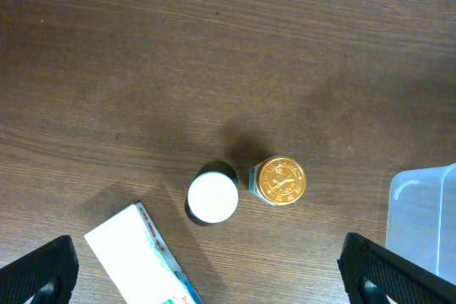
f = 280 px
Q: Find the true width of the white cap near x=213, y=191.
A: About 30 millimetres
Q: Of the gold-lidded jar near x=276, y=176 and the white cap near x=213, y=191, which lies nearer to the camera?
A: The white cap
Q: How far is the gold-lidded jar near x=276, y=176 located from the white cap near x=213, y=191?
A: About 78 millimetres
